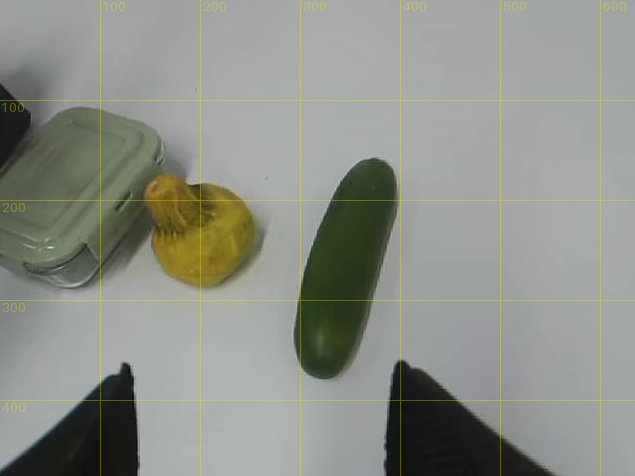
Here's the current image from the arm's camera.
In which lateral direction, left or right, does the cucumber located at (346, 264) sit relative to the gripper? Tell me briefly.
From what I can see, right.

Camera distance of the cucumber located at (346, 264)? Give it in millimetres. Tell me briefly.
About 394 mm from the camera.

